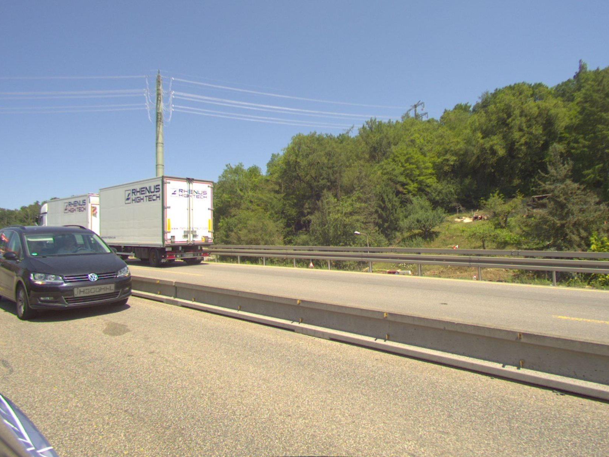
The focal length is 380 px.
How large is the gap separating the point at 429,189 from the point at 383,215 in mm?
21915

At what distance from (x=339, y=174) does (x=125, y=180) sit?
176 ft

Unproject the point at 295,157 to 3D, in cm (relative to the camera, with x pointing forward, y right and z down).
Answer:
(7478, -173, -1360)

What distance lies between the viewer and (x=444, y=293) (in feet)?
29.3

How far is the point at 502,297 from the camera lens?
8.15 meters

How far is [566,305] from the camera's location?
23.6ft

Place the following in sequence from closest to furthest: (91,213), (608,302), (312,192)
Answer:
1. (608,302)
2. (91,213)
3. (312,192)

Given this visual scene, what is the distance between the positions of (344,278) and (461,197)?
61976 mm

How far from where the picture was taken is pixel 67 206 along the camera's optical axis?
82.0ft

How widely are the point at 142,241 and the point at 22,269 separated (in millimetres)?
10996

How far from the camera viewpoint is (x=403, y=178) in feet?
229

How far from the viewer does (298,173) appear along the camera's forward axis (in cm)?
7751

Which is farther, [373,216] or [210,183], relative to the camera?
[373,216]

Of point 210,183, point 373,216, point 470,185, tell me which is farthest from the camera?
point 470,185

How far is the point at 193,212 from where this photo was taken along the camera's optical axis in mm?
16633

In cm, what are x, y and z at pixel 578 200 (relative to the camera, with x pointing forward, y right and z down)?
(2741, 2024, -199)

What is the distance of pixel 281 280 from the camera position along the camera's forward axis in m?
12.1

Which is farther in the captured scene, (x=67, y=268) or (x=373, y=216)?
(x=373, y=216)

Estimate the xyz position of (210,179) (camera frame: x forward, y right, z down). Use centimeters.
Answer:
(1730, -424, -216)

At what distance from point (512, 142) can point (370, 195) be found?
2756 centimetres

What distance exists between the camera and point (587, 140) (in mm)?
45739

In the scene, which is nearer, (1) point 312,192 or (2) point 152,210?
(2) point 152,210

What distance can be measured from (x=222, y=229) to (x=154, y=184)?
3.61 meters
